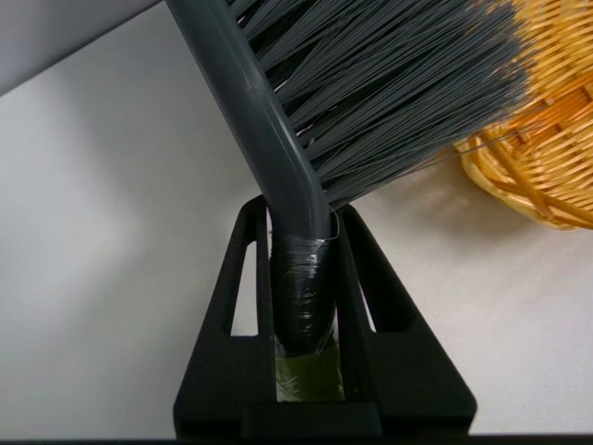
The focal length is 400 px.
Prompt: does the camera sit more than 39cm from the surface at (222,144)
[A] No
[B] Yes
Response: [A] No

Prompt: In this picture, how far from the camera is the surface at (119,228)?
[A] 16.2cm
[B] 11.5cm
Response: [A] 16.2cm

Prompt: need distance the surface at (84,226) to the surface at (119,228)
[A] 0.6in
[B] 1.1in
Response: [A] 0.6in

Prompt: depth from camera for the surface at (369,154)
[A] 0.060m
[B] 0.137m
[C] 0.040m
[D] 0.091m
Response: [B] 0.137m

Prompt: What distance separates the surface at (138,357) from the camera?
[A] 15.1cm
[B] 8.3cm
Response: [A] 15.1cm

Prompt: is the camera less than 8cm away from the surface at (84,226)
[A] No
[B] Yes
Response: [A] No

